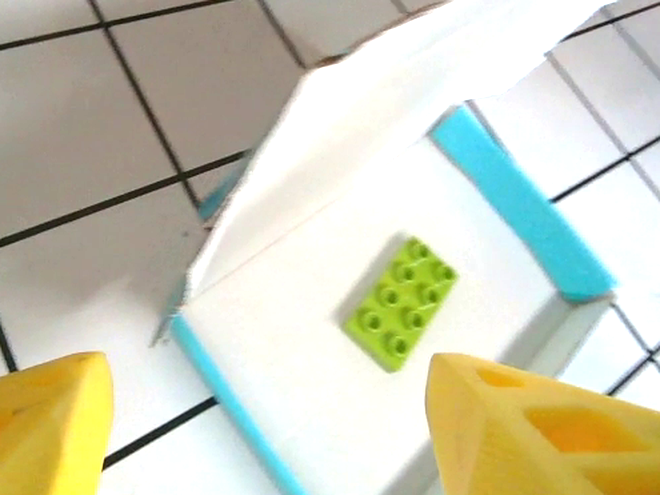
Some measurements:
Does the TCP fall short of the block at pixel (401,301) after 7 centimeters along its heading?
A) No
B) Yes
B
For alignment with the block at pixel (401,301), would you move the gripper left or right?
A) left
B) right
B
